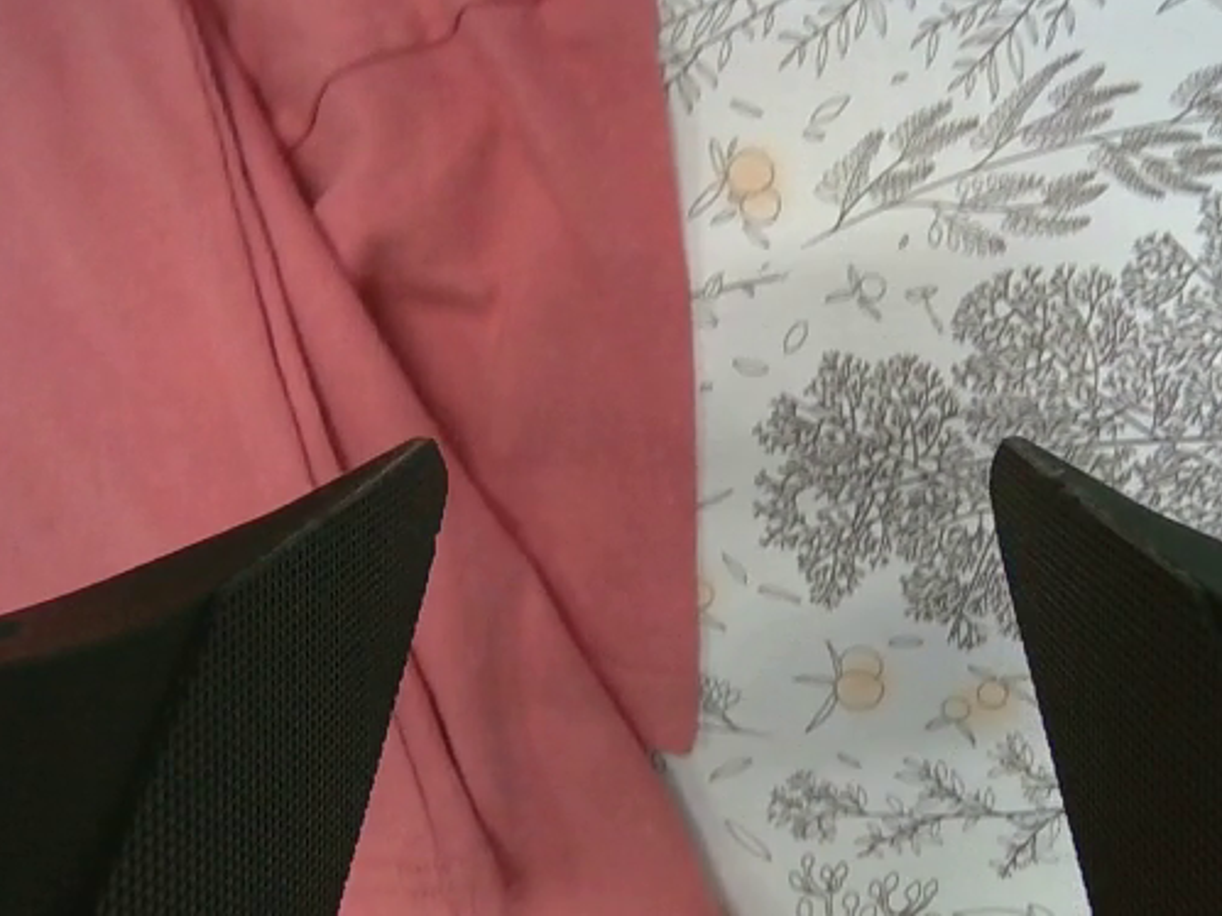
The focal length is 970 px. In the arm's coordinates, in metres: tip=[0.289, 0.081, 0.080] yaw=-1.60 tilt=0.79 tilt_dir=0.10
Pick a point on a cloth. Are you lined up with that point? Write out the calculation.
Cloth: pixel (307, 170)
Where the gripper would land if lowered straight down: (759, 397)
Gap right in the picture ≈ -0.102 m
Gap up in the picture ≈ 0.052 m
Picture right, in the arm's axes = (cos(yaw), sin(yaw)) = (cos(-1.60), sin(-1.60)) = (-0.029, -1.000)
Picture up, in the arm's axes = (-sin(yaw), cos(yaw)) = (1.000, -0.029)
Move = gap right * picture right + gap up * picture up = -0.102 * (-0.029, -1.000) + 0.052 * (1.000, -0.029) = (0.055, 0.100) m
Goal = tip + move = (0.289, 0.081) + (0.055, 0.100) = (0.344, 0.181) m
Distance to move = sqrt(0.055^2 + 0.100^2) = 0.114 m
Lined up (within 0.02 m)? 0.114 >= 0.02, so no
